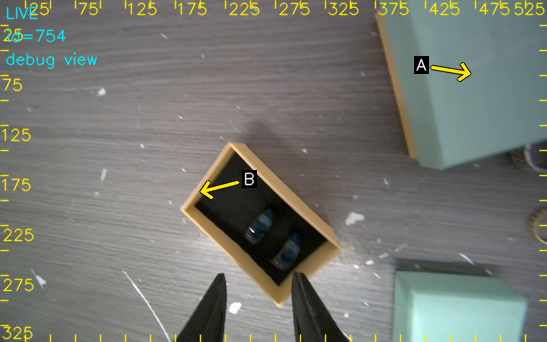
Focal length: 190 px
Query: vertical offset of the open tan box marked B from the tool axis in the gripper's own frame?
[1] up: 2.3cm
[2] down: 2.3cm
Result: [1] up: 2.3cm
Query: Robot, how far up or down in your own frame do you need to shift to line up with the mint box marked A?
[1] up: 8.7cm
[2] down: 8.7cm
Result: [1] up: 8.7cm
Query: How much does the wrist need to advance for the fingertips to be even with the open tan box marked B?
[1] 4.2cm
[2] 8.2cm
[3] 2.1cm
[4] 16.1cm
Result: [1] 4.2cm
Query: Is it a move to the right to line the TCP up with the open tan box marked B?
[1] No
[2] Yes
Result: [1] No
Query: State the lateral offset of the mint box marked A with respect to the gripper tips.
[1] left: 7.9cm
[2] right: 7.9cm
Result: [2] right: 7.9cm
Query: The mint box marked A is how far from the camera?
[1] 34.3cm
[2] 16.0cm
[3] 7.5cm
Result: [3] 7.5cm
